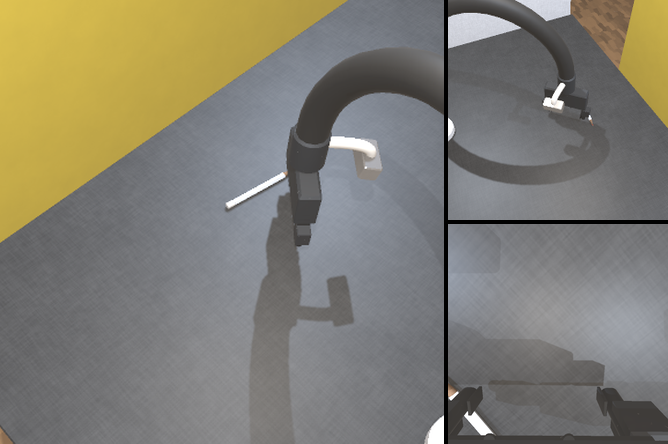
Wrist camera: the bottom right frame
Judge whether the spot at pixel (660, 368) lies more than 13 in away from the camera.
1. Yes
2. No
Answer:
2. No
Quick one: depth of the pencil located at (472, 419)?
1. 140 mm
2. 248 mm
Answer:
1. 140 mm
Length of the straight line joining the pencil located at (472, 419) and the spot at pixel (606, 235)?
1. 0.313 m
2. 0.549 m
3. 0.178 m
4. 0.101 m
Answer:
3. 0.178 m
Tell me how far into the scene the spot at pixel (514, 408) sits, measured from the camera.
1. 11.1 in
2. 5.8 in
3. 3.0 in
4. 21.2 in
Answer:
2. 5.8 in
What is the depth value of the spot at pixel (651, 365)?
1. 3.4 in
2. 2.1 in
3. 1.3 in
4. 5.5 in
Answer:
4. 5.5 in
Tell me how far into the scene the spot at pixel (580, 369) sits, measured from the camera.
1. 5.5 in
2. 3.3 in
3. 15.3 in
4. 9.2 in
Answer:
1. 5.5 in
